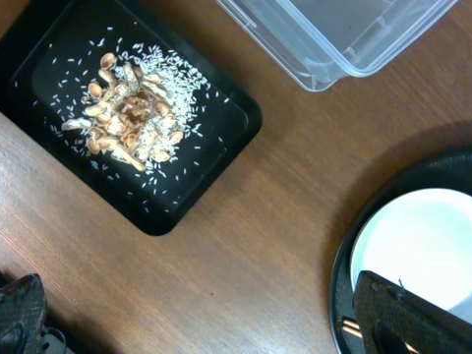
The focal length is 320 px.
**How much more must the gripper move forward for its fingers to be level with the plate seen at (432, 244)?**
233 mm

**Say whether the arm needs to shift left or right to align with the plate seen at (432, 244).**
right

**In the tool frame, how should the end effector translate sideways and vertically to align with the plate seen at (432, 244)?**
273 mm to the right and 164 mm down

